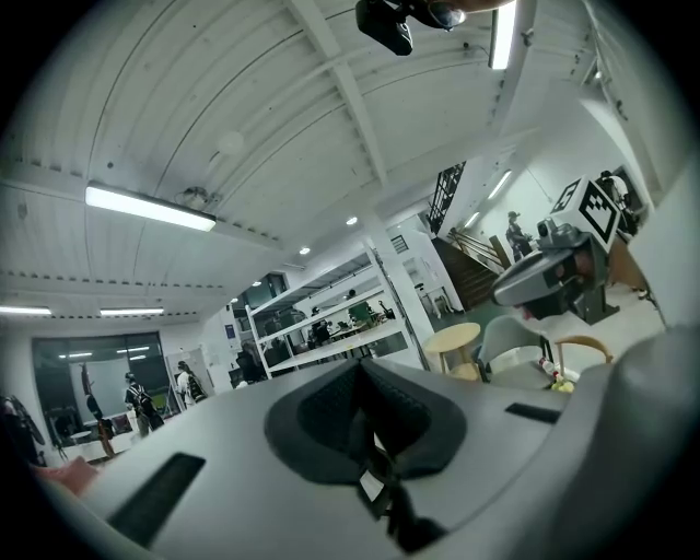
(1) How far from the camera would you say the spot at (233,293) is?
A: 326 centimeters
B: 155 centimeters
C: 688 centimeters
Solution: A: 326 centimeters
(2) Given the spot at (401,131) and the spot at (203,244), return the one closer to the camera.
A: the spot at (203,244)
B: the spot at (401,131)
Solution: B: the spot at (401,131)
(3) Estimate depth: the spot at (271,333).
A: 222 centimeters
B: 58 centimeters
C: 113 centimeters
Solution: A: 222 centimeters
